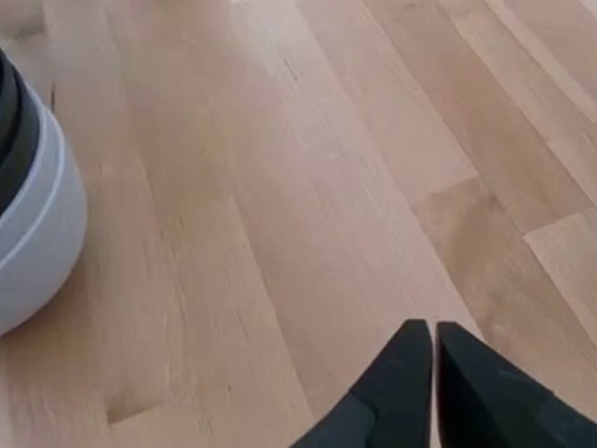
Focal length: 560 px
What's farther from the viewpoint: the spot at (55, 183) or the spot at (561, 37)?
Answer: the spot at (561, 37)
does the spot at (43, 180) sit closer to the lens than the spot at (320, 257) does
Yes or no?
Answer: yes
I'm trying to figure out how much farther back the spot at (179, 35) is than the spot at (400, 254). Any idea?
Answer: 143 millimetres
camera to the spot at (341, 293) distance pls
Answer: 304 millimetres
Next, the distance between the spot at (400, 254) and the spot at (55, 183).
Answer: 174 millimetres
